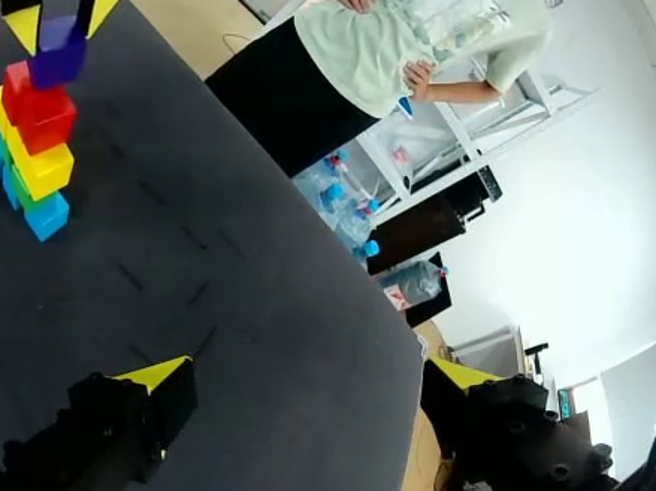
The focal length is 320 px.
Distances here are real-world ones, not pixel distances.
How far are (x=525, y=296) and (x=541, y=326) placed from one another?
0.349 m

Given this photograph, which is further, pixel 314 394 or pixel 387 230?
pixel 387 230

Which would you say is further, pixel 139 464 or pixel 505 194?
pixel 505 194

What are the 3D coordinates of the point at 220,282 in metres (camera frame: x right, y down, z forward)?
(-0.110, 0.038, 0.310)

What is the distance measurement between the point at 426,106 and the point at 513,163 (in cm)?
64.6

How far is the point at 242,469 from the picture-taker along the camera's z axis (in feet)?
0.749

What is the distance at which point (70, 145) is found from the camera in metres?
0.223

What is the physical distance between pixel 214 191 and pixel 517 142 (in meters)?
1.344

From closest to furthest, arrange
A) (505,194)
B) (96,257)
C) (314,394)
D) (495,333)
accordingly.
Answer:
(96,257) → (314,394) → (505,194) → (495,333)

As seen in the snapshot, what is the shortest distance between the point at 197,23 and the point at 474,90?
2188mm

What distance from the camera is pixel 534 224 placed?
177.5 cm

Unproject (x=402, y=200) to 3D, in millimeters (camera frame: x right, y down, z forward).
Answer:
(375, -226, 1550)

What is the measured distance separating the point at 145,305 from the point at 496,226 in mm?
2093

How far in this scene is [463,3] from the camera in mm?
464

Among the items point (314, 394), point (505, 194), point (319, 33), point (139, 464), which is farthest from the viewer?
point (505, 194)

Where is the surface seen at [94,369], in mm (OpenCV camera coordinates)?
(-176, 93, 177)

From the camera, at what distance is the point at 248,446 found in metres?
0.245

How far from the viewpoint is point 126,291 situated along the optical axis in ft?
0.745

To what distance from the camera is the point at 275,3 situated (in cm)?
266.0

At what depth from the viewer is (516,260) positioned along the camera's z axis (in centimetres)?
192.8

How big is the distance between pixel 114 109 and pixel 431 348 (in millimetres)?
2354

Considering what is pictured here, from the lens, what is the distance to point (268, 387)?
0.296 meters
